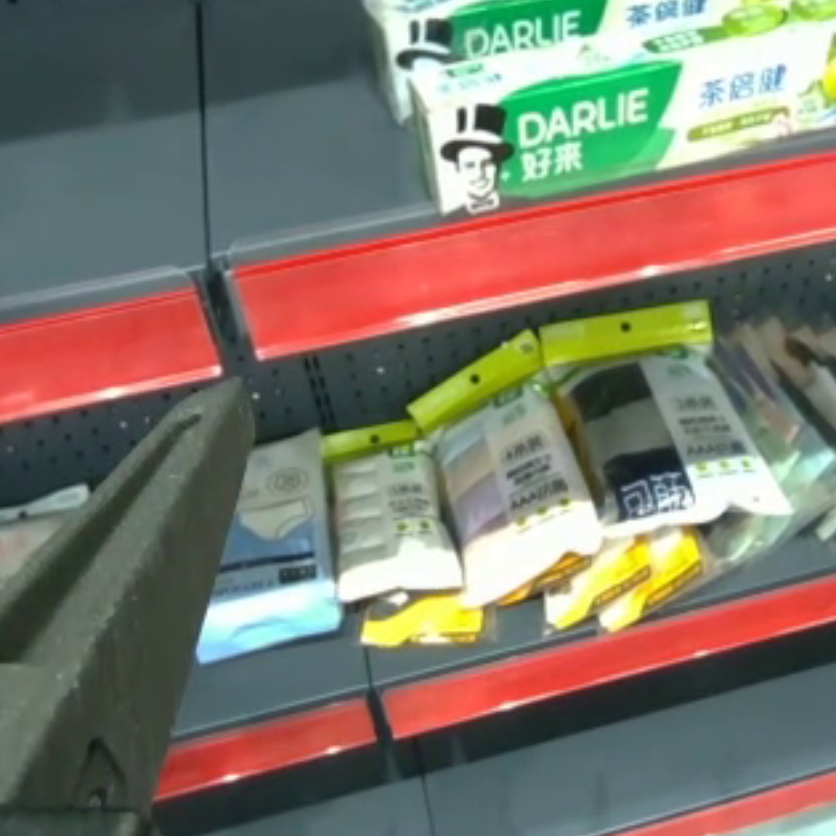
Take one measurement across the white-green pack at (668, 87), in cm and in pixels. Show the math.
Actual span ≈ 5.4 cm
Opposite edges: (658, 35), (683, 163)
Apparent span = √((683 - 658)² + (163 - 35)²) = 130 px
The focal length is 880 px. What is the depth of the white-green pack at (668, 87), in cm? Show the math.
Distance = focal length × actual span / apparent span = 880 × 5.4 / 130 = 36.6 cm
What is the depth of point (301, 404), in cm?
81.8
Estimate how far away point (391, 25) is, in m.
0.405
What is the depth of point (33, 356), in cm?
36.9
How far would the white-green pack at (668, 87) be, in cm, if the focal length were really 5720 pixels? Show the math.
Distance = focal length × actual span / apparent span = 5720 × 5.4 / 130 = 237.6 cm
